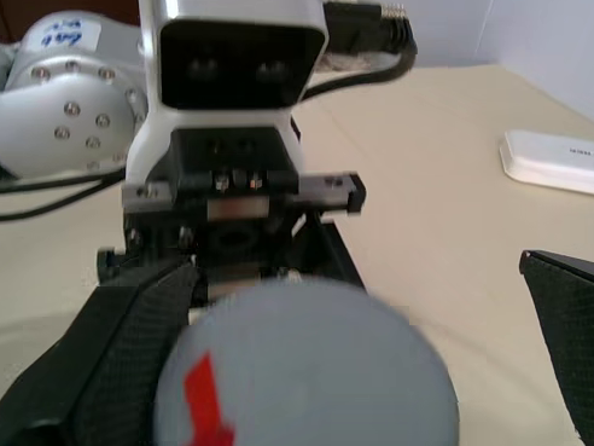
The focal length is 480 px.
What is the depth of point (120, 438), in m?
0.063
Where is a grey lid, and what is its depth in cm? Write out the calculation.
Location: (336, 397)
Edge pixels: (157, 398), (455, 398)
Size in the image = 455 - 157 = 298 px
Actual size: about 4.6 cm
Depth = focal length * actual size / size in the image = 480 * 4.6 / 298 = 7.4 cm
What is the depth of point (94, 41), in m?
0.190
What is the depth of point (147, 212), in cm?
13.7
